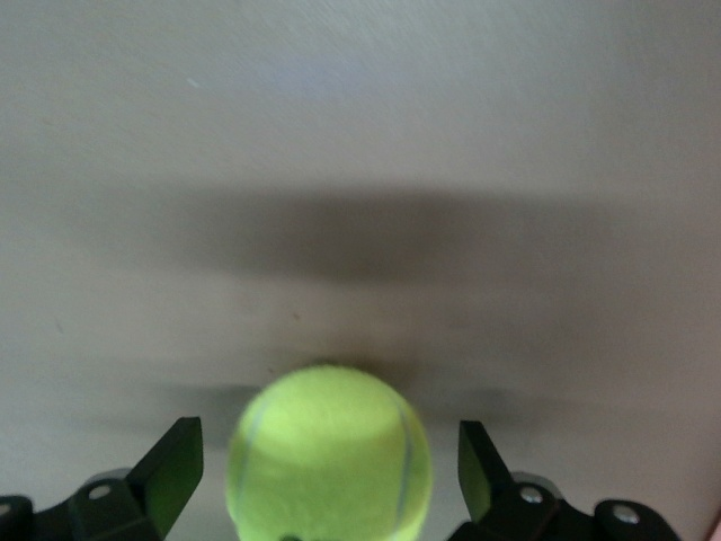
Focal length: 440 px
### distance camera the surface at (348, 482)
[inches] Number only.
5.1

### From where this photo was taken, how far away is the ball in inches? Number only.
5.1

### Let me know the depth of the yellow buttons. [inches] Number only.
Not in view

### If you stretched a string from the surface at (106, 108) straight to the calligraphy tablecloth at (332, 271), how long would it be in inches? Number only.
Calligraphy tablecloth not visible

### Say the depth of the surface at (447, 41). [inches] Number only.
5.0

